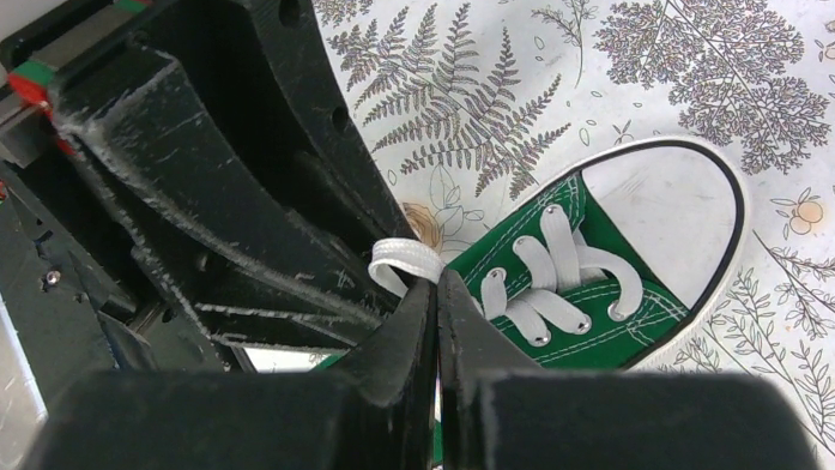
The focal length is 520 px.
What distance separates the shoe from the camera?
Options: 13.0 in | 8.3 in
8.3 in
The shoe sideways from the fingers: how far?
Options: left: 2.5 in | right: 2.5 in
right: 2.5 in
